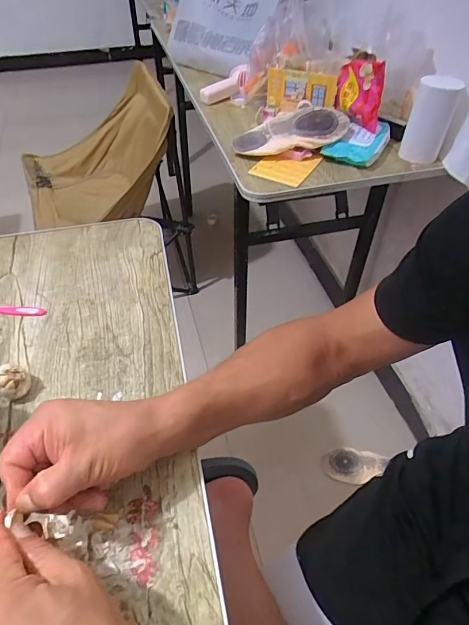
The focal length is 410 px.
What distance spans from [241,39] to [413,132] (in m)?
0.549

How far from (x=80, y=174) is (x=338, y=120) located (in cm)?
107.2

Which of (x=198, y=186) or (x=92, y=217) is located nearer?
(x=92, y=217)

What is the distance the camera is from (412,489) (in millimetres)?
503

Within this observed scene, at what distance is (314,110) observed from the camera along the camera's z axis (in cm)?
77.5

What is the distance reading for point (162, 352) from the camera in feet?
1.532

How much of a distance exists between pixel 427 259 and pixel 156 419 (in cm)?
27.2

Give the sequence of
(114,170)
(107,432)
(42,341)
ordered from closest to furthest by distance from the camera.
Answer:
(107,432) < (42,341) < (114,170)

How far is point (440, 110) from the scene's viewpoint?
689 millimetres

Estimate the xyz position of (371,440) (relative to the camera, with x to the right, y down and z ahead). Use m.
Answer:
(0.374, 0.349, 1.129)

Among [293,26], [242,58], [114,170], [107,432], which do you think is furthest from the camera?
[114,170]

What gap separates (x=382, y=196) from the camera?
1.030m

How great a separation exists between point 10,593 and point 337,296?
149.7 centimetres

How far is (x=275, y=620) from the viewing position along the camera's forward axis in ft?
1.445

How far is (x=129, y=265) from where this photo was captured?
0.566 metres

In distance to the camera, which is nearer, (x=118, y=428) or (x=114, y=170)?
(x=118, y=428)

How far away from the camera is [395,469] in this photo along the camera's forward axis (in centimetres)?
55.6

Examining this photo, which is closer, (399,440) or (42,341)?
(42,341)

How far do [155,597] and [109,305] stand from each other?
1.035ft

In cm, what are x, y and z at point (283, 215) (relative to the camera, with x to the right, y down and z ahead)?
(12.0, -23.7, 100.7)

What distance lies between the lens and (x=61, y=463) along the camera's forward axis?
297mm

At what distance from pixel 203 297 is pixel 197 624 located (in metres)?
1.280

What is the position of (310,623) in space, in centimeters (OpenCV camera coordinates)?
(9.0, 36.9, 49.0)
